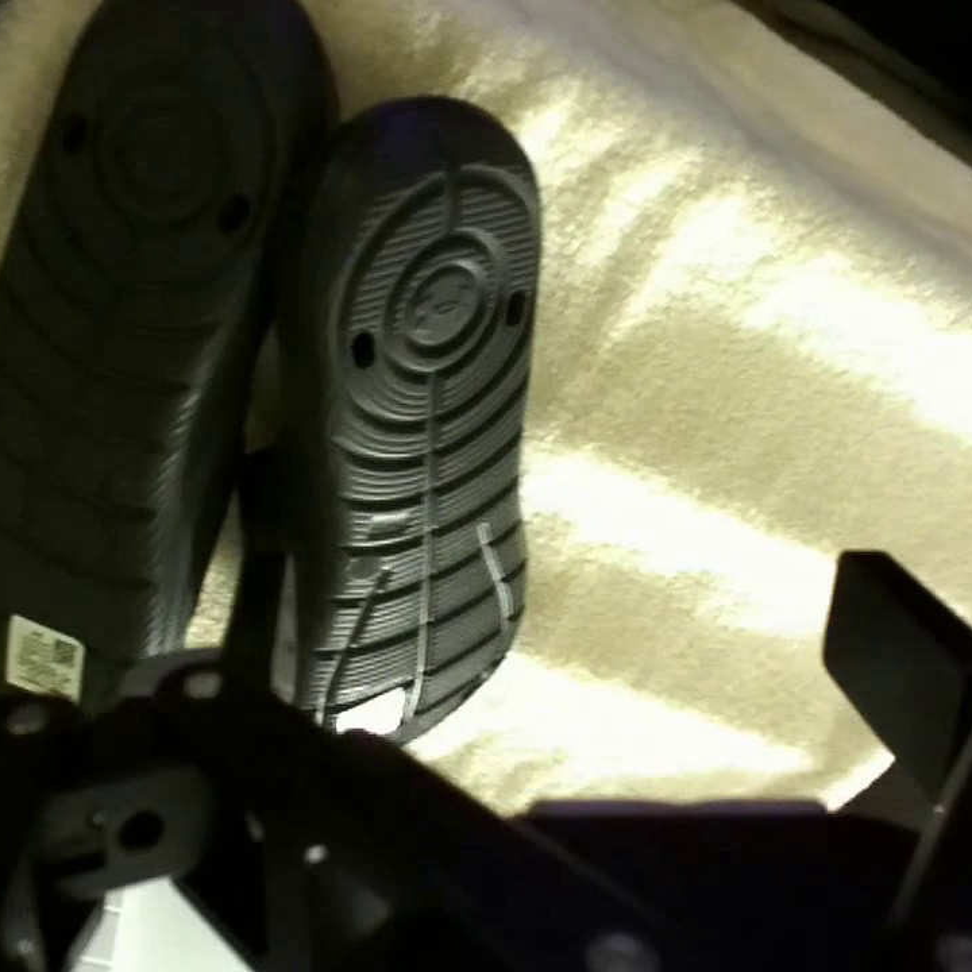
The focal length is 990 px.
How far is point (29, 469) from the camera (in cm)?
31.5
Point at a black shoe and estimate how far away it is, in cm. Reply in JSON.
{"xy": [58, 494], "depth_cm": 31.3}
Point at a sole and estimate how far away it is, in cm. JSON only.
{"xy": [412, 227], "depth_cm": 26.1}
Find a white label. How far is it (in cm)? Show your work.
Pixel: (46, 656)
Edges: (7, 650), (82, 666)
Apparent size = √((82 - 7)² + (666 - 650)²) = 77 px
True size ≈ 2.7 cm
Distance = focal length × true size / apparent size = 990 × 2.7 / 77 = 34.7 cm
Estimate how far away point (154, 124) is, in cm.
27.1
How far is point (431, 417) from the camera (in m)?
0.307
